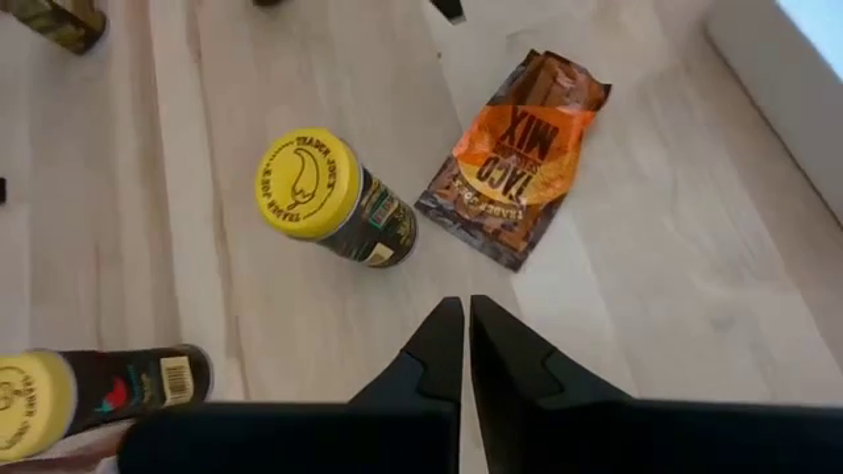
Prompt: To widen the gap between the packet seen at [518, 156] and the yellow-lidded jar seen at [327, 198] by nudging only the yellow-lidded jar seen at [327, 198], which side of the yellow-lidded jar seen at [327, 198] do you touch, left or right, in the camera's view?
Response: right

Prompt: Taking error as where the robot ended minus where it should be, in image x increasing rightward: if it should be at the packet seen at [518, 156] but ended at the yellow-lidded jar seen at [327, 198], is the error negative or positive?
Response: negative

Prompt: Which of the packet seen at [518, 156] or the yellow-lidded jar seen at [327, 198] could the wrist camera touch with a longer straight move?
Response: the packet

